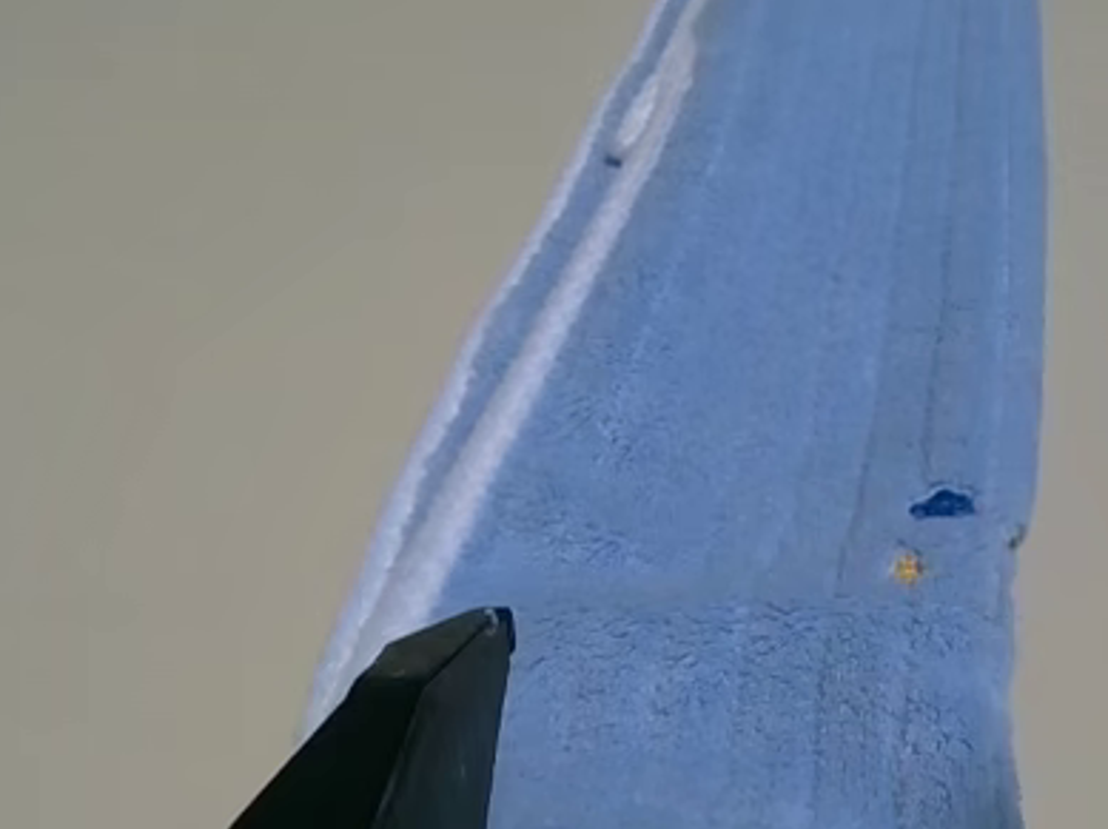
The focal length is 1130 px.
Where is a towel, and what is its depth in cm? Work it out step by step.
Location: (733, 434)
Opposite edges: (416, 445), (1034, 463)
Size in the image = √((1034 − 416)² + (463 − 445)²) = 618 px
True size ≈ 11.6 cm
Distance = focal length × true size ÷ size in the image = 1130 × 11.6 ÷ 618 = 21.2 cm
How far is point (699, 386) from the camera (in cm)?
21.6
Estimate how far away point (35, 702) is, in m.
0.18
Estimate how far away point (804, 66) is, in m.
0.29
